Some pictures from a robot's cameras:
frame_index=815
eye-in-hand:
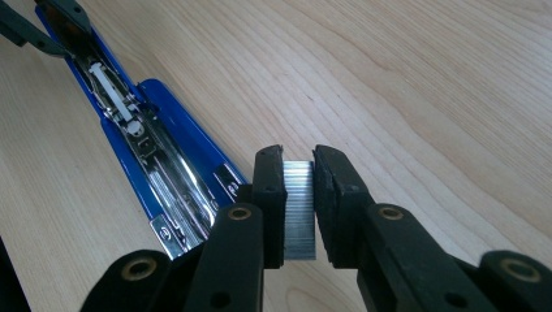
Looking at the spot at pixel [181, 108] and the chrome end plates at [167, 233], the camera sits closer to the chrome end plates at [167, 233].
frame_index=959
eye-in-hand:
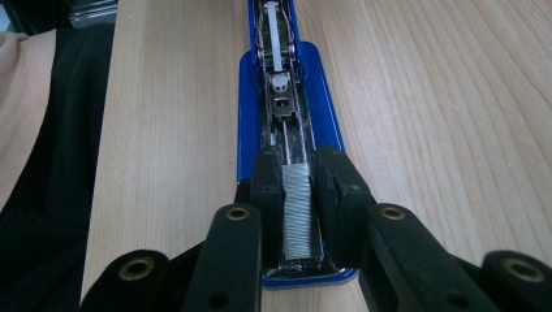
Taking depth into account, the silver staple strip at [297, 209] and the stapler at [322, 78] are 9.2 cm apart.
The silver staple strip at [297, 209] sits 9.4 cm from the camera.
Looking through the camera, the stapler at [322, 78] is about 15.9 cm away.
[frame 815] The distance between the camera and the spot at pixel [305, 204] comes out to 9.4 cm.
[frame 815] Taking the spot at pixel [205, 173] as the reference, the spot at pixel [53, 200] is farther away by 2.7 cm.
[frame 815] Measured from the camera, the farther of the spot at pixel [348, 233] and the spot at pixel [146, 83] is the spot at pixel [146, 83].
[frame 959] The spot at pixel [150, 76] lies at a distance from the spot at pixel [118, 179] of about 7.3 cm.
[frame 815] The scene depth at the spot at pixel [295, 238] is 9.1 cm.
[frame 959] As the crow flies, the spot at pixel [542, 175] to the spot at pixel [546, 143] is 1.7 cm.
